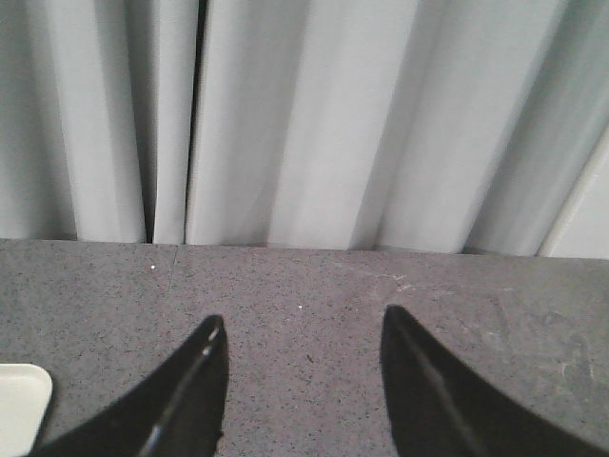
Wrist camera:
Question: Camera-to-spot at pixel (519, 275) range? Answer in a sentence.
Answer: The spot at pixel (519, 275) lies at roughly 0.685 meters from the camera.

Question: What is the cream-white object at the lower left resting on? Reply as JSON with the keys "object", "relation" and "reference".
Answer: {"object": "cream-white object", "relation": "on", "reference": "speckled dark surface"}

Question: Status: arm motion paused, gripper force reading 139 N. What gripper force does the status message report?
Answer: 139 N

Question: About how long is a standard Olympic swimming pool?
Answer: A standard Olympic swimming pool is 50 metres long.

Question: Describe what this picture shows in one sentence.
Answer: A speckled dark grey-brown surface lies in front of pale grey hanging folds that look like a curtain, with the corner of a cream-white object at the lower left and two blurry dark gripper fingers at the bottom.

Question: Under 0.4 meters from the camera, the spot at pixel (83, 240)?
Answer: no

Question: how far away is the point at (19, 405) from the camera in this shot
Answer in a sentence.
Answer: From where the picture was taken, the point at (19, 405) is about 0.434 meters away.

